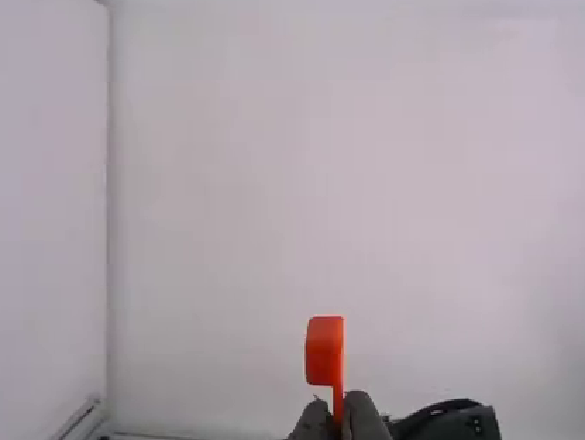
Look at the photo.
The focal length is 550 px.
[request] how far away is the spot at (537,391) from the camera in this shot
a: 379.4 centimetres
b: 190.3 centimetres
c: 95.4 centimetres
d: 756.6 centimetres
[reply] c
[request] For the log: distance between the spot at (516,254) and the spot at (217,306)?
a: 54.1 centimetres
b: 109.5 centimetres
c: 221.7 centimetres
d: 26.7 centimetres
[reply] a
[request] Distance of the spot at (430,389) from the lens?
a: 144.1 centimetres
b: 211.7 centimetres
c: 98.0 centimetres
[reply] c
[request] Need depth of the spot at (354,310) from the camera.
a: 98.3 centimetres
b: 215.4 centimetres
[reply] a
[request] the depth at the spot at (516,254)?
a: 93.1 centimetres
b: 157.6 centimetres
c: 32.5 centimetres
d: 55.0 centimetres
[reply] a
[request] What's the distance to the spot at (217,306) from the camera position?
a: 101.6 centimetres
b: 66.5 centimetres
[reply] a
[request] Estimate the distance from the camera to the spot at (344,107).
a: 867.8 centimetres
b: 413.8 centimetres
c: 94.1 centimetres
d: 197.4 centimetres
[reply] c
